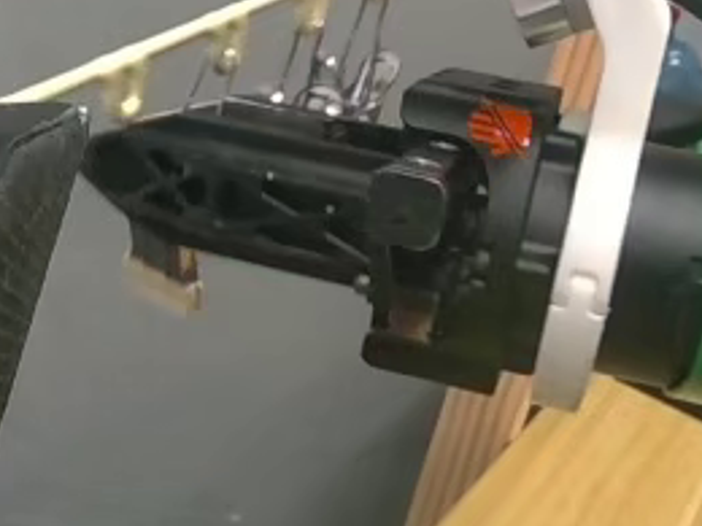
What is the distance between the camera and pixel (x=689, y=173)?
21 cm
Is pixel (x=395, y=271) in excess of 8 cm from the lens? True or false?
true
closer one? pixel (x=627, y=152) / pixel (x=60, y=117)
pixel (x=60, y=117)
